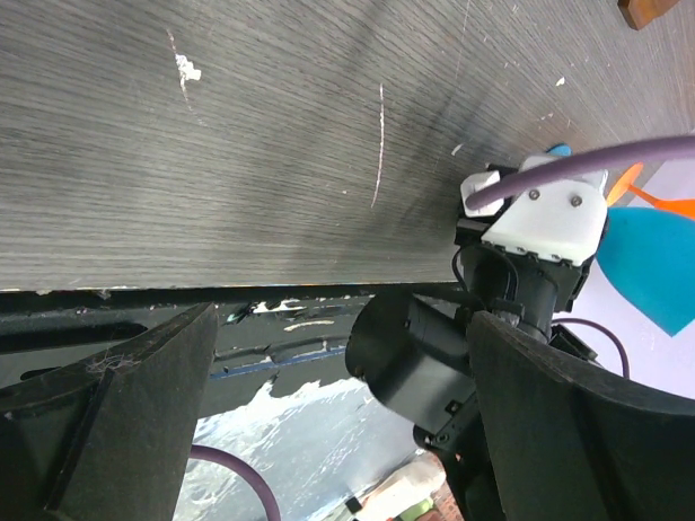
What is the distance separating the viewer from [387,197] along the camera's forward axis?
0.907 feet

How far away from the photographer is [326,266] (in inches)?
11.13

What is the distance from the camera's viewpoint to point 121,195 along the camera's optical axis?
0.166 meters

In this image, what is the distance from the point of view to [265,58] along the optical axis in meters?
0.167

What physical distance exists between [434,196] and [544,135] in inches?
4.90

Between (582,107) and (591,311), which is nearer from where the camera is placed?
(582,107)

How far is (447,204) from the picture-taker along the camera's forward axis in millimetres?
331

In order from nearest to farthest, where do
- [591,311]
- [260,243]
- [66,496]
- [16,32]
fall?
[66,496] → [16,32] → [260,243] → [591,311]

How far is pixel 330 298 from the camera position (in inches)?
12.15

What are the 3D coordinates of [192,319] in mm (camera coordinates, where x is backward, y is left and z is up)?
(-125, 44, -17)

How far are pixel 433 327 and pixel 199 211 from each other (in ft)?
0.422

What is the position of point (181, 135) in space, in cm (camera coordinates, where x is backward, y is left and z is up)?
(-16.5, 6.3, 4.7)

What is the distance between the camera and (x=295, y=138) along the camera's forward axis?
0.201 m

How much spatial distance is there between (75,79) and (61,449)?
114 millimetres

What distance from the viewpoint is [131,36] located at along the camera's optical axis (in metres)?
0.135

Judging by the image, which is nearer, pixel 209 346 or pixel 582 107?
pixel 209 346

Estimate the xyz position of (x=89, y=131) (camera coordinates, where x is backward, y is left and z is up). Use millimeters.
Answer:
(-145, 85, 43)

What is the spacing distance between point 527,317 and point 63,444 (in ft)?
0.835

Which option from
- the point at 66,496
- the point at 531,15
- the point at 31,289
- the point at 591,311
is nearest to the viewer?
the point at 66,496

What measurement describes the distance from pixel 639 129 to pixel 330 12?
483 mm

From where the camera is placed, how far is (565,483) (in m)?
0.083

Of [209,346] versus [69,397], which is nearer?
[69,397]

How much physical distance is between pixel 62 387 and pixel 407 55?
0.198 m
